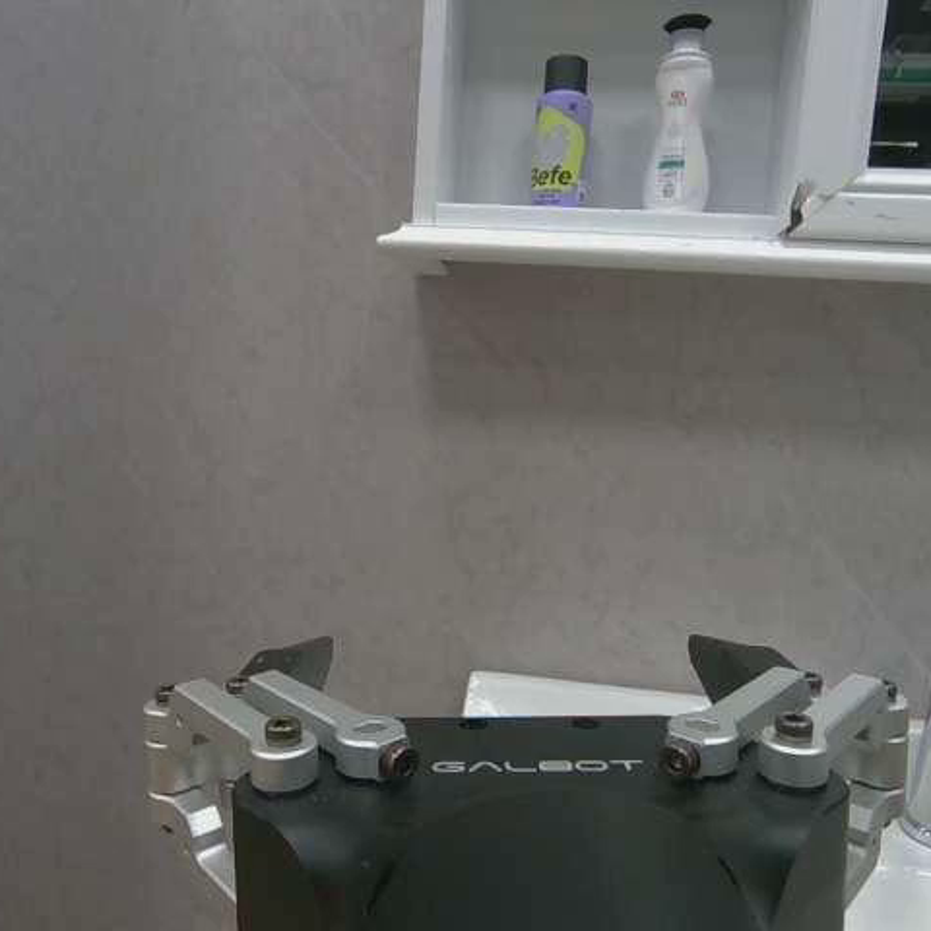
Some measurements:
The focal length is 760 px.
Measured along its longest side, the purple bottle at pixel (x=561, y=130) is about 109 mm.
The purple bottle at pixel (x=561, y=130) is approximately 41 mm in width.
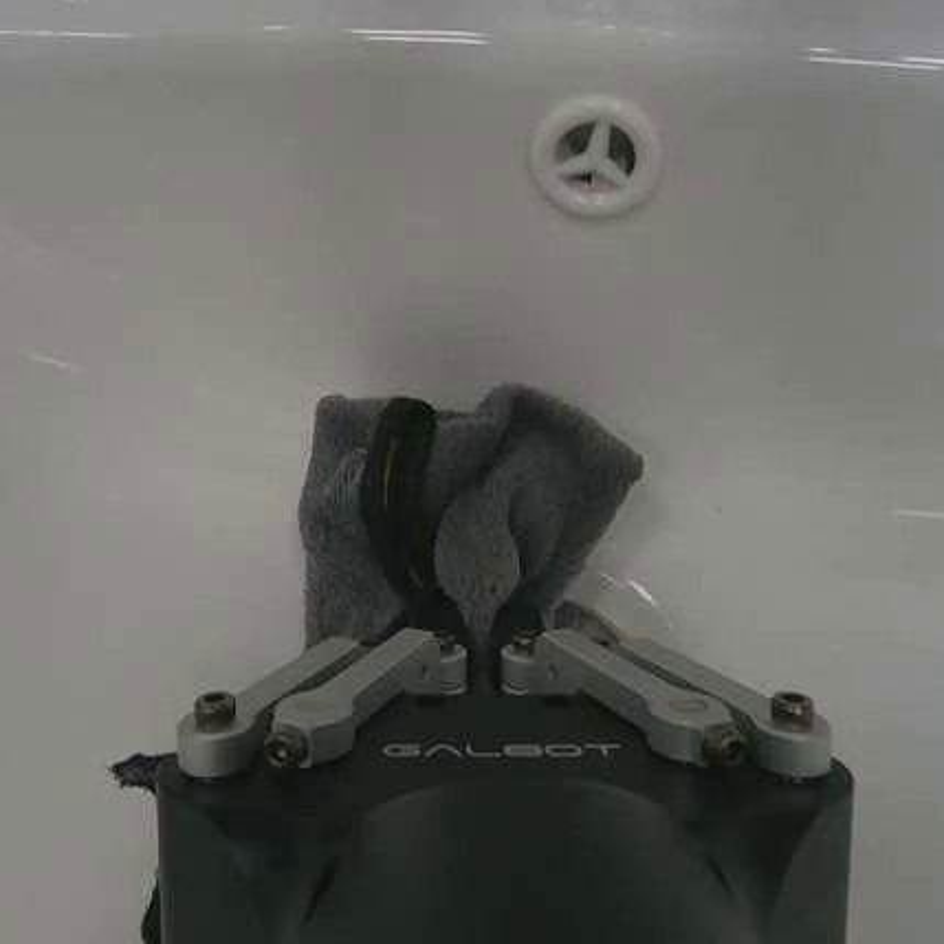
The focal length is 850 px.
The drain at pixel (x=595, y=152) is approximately 27 mm in width.
